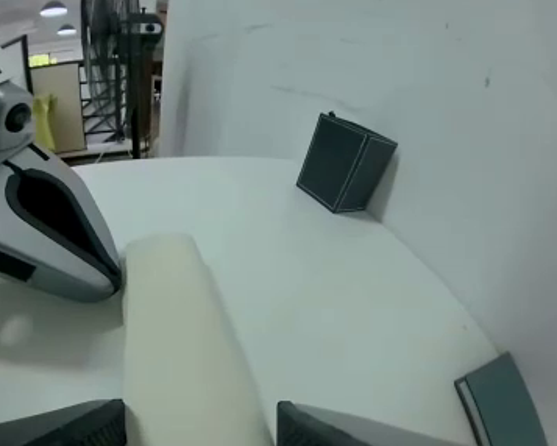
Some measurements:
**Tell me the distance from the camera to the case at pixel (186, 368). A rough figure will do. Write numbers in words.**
Nine centimetres

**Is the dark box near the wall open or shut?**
It looks shut

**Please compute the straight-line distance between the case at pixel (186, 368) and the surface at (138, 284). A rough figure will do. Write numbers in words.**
Seven centimetres

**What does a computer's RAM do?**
Temporarily holds data in use

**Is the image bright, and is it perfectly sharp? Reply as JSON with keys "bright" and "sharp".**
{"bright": true, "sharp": false}

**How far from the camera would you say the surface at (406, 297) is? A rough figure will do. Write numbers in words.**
Twenty-seven centimetres

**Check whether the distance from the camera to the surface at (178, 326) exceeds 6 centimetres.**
Yes

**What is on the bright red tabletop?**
The tabletop is white, not red

